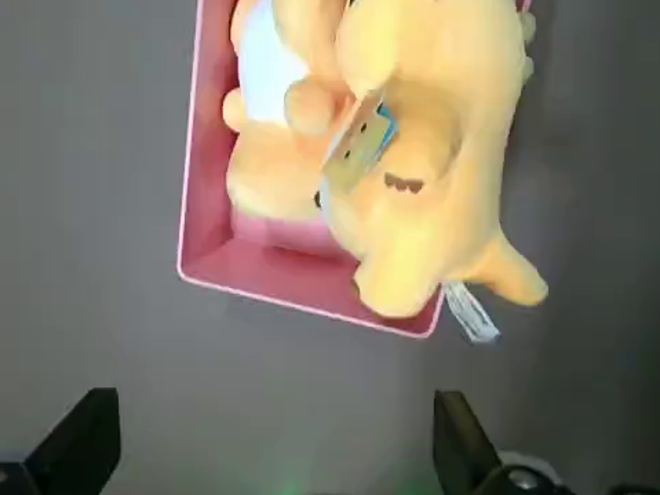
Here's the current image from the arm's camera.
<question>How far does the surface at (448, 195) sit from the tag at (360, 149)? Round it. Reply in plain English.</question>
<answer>roughly 6 centimetres</answer>
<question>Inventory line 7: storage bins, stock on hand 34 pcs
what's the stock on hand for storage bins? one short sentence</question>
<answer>Stock on hand is 34 pcs.</answer>
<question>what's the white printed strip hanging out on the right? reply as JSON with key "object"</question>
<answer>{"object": "tag"}</answer>
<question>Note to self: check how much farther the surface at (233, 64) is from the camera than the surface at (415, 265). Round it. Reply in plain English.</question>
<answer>14 centimetres behind.</answer>
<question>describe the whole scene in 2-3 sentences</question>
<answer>Two yellow-orange stuffed toys are packed in a pink open-topped bin on a plain grey surface. One of them hangs over the bin's edge, with a white label sticking out. Black gripper fingers show at the bottom left and bottom right.</answer>
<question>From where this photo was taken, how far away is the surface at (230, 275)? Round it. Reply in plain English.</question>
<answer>52 centimetres or so.</answer>
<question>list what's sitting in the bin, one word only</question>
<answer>Plushies</answer>
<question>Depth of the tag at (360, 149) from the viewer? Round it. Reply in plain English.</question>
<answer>I'd estimate 32 centimetres.</answer>
